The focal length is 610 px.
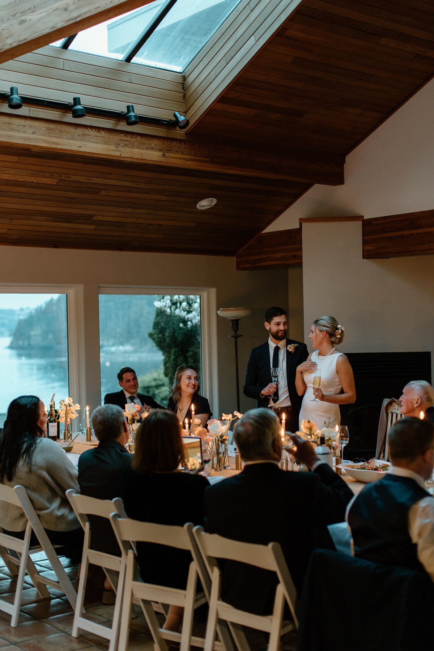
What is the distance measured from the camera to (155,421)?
2.51m

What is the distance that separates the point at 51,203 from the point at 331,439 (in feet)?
11.6

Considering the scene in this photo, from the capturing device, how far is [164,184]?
561 cm

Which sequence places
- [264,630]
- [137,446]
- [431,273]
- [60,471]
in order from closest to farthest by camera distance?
[264,630], [137,446], [60,471], [431,273]

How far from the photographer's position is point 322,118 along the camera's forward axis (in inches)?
213

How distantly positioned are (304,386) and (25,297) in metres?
3.09

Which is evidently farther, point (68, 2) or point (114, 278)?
point (114, 278)

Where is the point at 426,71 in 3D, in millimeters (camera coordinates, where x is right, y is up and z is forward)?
(1866, 2258, 5379)

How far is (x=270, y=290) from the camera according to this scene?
7340 millimetres

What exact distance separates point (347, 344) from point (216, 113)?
8.39 ft

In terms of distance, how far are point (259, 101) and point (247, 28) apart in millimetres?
586

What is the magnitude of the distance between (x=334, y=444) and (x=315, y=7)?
3.01 meters

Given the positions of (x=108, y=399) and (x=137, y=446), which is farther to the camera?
(x=108, y=399)

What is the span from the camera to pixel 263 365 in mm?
4988

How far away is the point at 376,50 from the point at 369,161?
4.37ft

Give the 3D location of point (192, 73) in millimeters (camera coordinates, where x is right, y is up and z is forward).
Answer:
(-194, 2040, 4895)

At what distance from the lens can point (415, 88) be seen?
5.57 meters

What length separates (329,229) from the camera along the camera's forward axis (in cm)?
600

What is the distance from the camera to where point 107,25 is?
4.51m

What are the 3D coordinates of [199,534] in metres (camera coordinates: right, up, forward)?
(-0.06, -0.74, 2.15)

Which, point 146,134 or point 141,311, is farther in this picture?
point 141,311

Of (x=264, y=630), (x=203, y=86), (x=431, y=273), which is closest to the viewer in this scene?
(x=264, y=630)

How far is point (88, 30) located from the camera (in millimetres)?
4465
